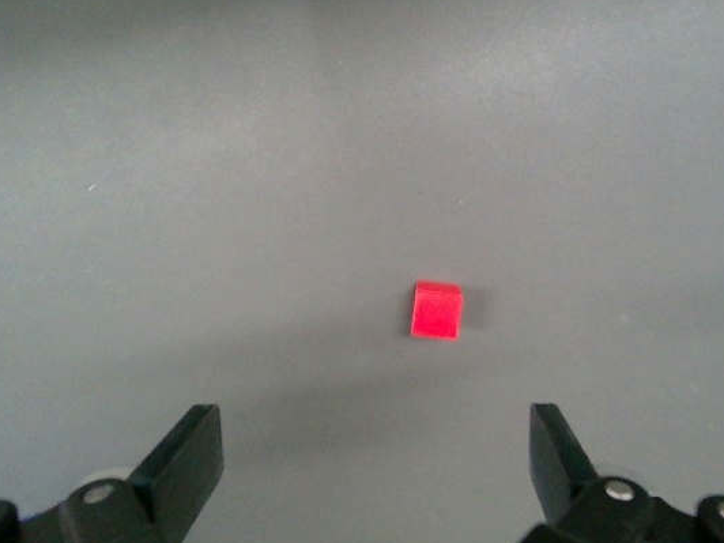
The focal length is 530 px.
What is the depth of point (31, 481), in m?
0.469
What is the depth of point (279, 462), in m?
0.454
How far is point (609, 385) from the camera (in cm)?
43.1
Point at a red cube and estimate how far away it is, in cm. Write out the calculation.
Pixel: (437, 316)
Edges: (434, 337), (440, 283)
Span in pixels = √((440 - 434)² + (337 - 283)²) = 54 px
Physical span ≈ 4.2 cm
Distance = focal length × physical span / span in pixels = 530 × 4.2 / 54 = 41.2 cm
